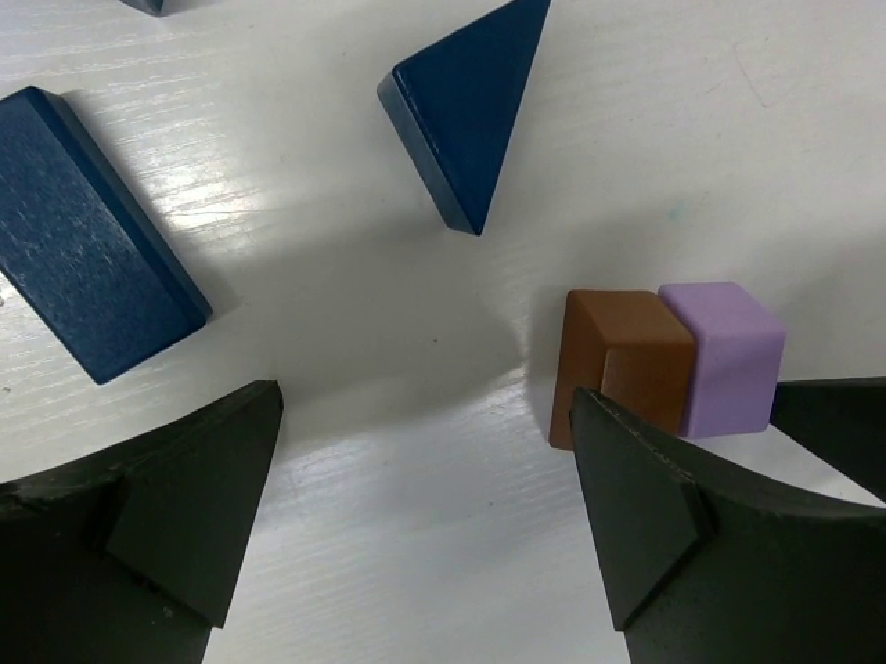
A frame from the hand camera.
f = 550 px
If some code reports x(the dark blue block at (85, 255)) > x(the brown-orange block at (626, 349)) for this photo, which way across the image, left or right, does its x-axis run? left
In a left-to-right scan of the image, is the dark blue block at (85, 255) met after or before the midpoint? before
Relative to the gripper, which way, left or right in the camera view, is the brown-orange block at (626, 349)'s sideways misalignment? right
If the wrist rolled 180 degrees so the camera is upside down, would the blue triangular block at (450, 100) show up to the left or right of the lavender block at (739, 338)? right
